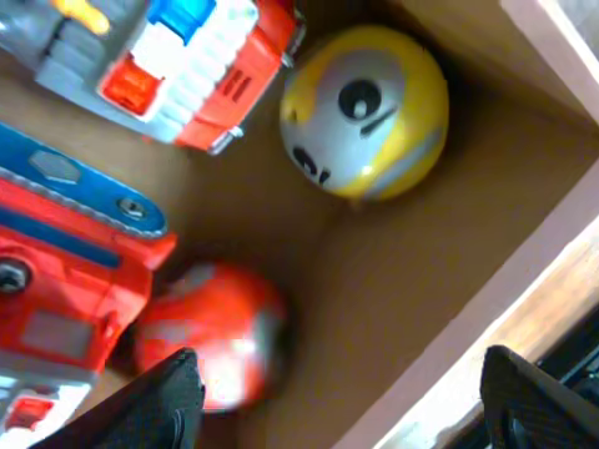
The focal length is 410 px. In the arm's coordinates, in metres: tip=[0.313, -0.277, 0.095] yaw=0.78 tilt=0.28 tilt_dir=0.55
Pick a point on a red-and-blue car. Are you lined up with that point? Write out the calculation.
Red-and-blue car: pixel (31, 275)
Where the gripper would land: (283, 189)
Error right in the picture: about -0.076 m
Error up in the picture: about 0.008 m, after correcting for the viewing angle (in raw pixels, the point is below the landing spot)
Picture right, in the arm's axes = (cos(yaw), sin(yaw)) = (cos(0.78), sin(0.78)) = (0.711, 0.703)
Picture up, in the arm's axes = (-sin(yaw), cos(yaw)) = (-0.703, 0.711)
Move = error right * picture right + error up * picture up = -0.076 * (0.711, 0.703) + 0.008 * (-0.703, 0.711) = (-0.060, -0.048) m
Target = tip + move = (0.313, -0.277) + (-0.060, -0.048) = (0.253, -0.325) m
Length of the move = sqrt((-0.060)^2 + (-0.048)^2) = 0.077 m
Lined up (within 0.02 m)? 0.077 >= 0.02, so no
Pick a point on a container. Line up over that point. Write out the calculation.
Container: pixel (575, 81)
Where the gripper would land: (283, 189)
Error right in the picture: about 0.053 m
Error up in the picture: about 0.061 m
Picture right, in the arm's axes = (cos(yaw), sin(yaw)) = (cos(0.78), sin(0.78)) = (0.711, 0.703)
Picture up, in the arm's axes = (-sin(yaw), cos(yaw)) = (-0.703, 0.711)
Move = error right * picture right + error up * picture up = 0.053 * (0.711, 0.703) + 0.061 * (-0.703, 0.711) = (-0.005, 0.081) m
Target = tip + move = (0.313, -0.277) + (-0.005, 0.081) = (0.308, -0.196) m
Length of the move = sqrt((-0.005)^2 + 0.081^2) = 0.081 m
Lined up before moving (within 0.02 m)? 0.081 >= 0.02, so no
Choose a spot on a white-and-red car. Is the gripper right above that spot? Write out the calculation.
White-and-red car: pixel (182, 62)
Where the gripper would land: (283, 189)
Error right in the picture: about -0.026 m
Error up in the picture: about 0.064 m
Picture right, in the arm's axes = (cos(yaw), sin(yaw)) = (cos(0.78), sin(0.78)) = (0.711, 0.703)
Picture up, in the arm's axes = (-sin(yaw), cos(yaw)) = (-0.703, 0.711)
Move = error right * picture right + error up * picture up = -0.026 * (0.711, 0.703) + 0.064 * (-0.703, 0.711) = (-0.063, 0.027) m
Target = tip + move = (0.313, -0.277) + (-0.063, 0.027) = (0.250, -0.250) m
Length of the move = sqrt((-0.063)^2 + 0.027^2) = 0.069 m
Lined up (within 0.02 m)? 0.069 >= 0.02, so no
